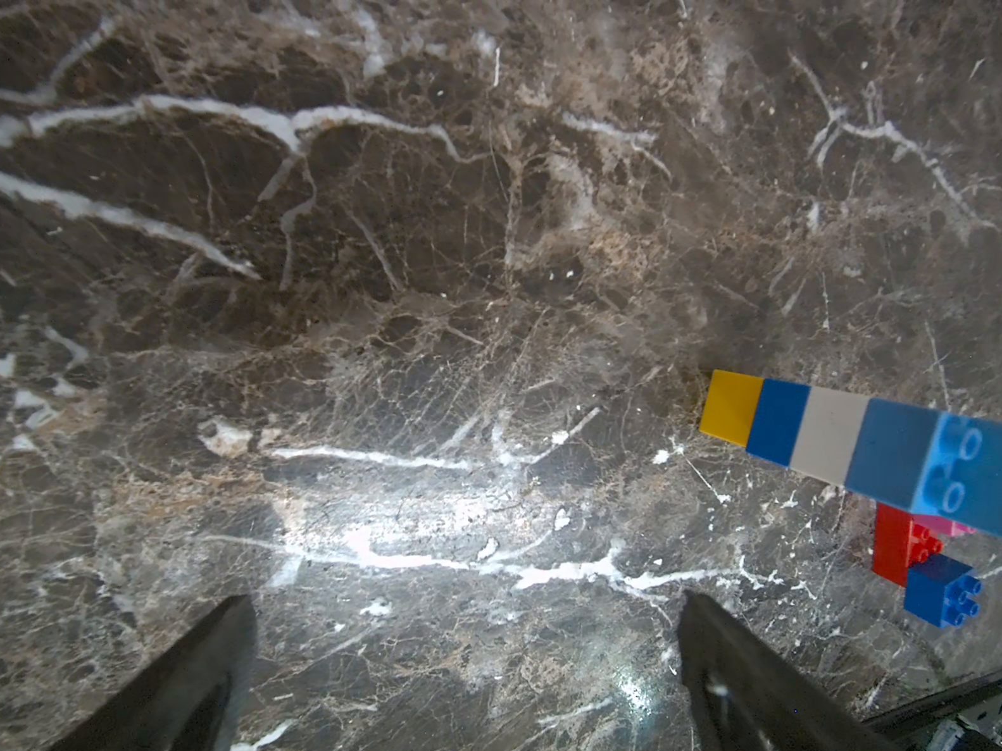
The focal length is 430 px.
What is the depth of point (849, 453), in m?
0.15
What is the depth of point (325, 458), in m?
0.17
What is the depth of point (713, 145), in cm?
20.1
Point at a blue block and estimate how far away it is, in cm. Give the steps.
Pixel: (782, 399)
Endpoints: (767, 459), (787, 382)
Span in pixels = √((787 − 767)² + (459 − 382)²) = 80 px
Real span ≈ 3.1 cm
Distance from the camera = focal length × real span / span in pixels = 430 × 3.1 / 80 = 16.7 cm
